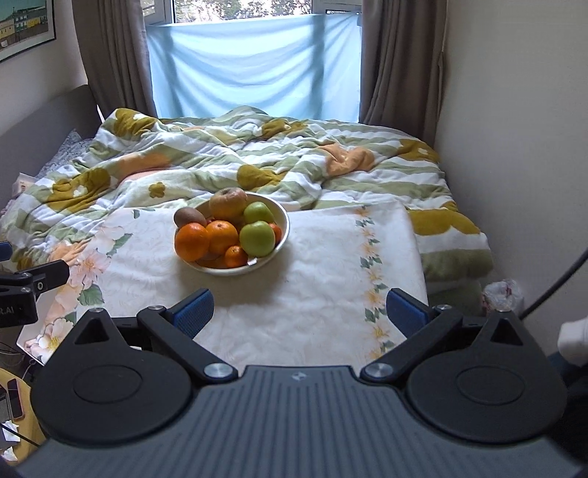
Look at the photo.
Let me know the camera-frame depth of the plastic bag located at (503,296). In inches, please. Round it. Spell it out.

twenty-five inches

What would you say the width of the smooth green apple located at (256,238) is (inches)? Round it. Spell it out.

two inches

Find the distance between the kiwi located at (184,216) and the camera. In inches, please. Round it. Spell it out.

sixteen inches

